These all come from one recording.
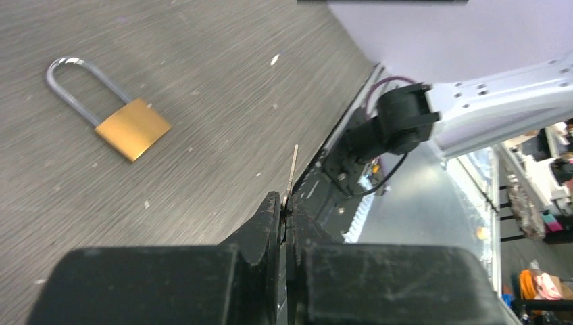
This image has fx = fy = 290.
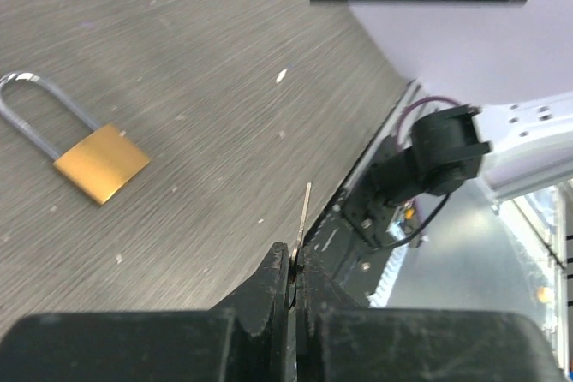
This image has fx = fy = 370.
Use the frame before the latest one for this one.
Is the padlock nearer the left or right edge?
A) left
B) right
A

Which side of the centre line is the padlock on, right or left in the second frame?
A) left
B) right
A

